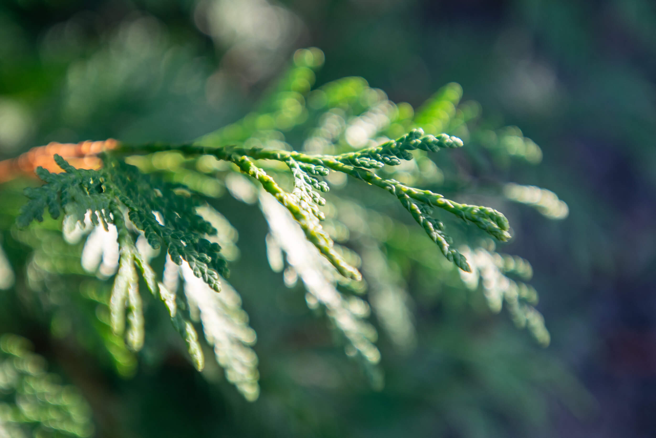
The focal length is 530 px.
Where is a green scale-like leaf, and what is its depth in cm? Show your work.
Pixel: (138, 206)
Edges: (37, 173), (218, 245)
Apparent size = sqrt((218 - 37)**2 + (245 - 173)**2) = 195 px
Real size ~ 3.7 cm
Distance from the camera = focal length * real size / apparent size = 530 * 3.7 / 195 = 10.1 cm
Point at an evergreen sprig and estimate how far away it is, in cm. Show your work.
Pixel: (358, 171)
Edges: (112, 151), (506, 220)
Apparent size = sqrt((506 - 112)**2 + (220 - 151)**2) = 400 px
Real size ~ 7.4 cm
Distance from the camera = focal length * real size / apparent size = 530 * 7.4 / 400 = 9.8 cm
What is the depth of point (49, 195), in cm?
9.7
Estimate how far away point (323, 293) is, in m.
0.144
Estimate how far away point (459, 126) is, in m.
0.151
